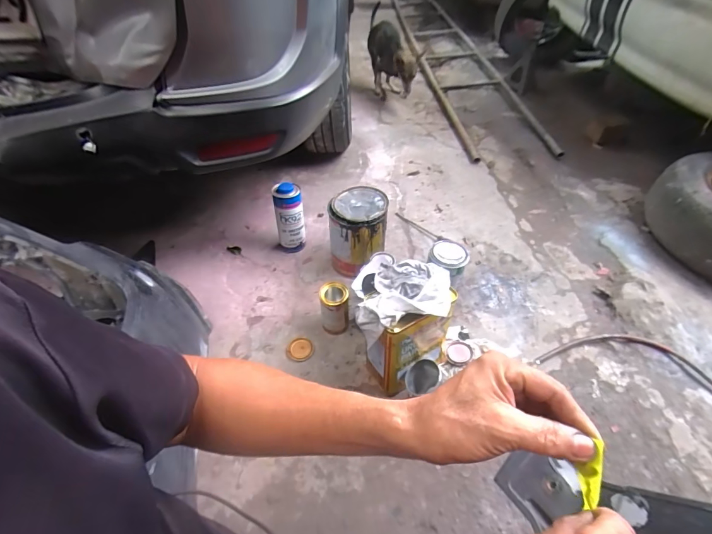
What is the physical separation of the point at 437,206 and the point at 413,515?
0.939 meters

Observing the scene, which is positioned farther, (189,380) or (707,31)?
(707,31)

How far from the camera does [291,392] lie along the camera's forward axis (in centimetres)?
33.2

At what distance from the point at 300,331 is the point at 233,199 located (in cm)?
65.8

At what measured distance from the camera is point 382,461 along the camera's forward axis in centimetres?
74.7

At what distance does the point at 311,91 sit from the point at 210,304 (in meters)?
0.637

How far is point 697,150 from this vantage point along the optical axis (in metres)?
1.241

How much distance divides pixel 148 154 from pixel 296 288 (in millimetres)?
486

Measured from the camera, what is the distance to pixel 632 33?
1.360 meters

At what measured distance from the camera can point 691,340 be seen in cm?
90.5

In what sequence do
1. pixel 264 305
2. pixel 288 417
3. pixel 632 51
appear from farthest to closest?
pixel 632 51
pixel 264 305
pixel 288 417

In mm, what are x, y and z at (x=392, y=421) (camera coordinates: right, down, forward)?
(29, 121, 283)

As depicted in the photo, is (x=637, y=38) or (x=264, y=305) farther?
(x=637, y=38)

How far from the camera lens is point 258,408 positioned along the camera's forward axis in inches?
12.92

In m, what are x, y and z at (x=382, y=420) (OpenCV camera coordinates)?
(0.021, 0.121, 0.287)

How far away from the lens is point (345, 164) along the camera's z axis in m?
1.480

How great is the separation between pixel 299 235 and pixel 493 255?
0.602 m

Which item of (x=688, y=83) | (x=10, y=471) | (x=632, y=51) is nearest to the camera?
(x=10, y=471)

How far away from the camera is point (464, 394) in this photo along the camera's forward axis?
26.9 cm

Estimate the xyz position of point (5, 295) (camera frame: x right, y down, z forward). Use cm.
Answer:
(-17.6, 1.4, 18.2)

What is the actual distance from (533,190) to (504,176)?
5.01 inches

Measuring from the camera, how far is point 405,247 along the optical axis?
1167 millimetres

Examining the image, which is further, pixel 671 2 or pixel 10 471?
pixel 671 2
